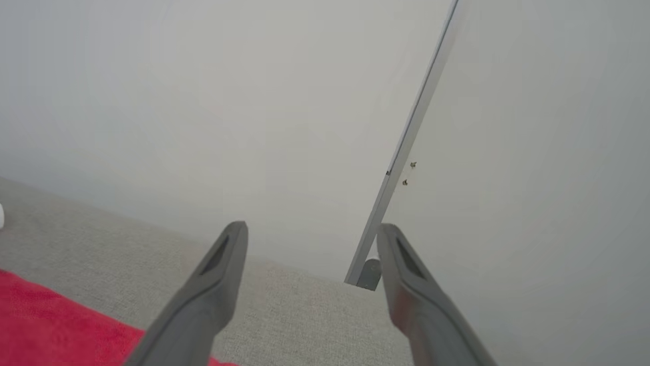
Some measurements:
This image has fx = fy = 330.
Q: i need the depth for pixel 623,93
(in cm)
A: 56.4 cm
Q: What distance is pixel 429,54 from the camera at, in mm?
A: 504 mm
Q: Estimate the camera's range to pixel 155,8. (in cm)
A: 49.2 cm
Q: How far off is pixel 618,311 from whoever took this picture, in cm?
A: 72.0 cm
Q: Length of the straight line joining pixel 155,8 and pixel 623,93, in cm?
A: 78.7 cm
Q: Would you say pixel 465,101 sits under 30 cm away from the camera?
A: no
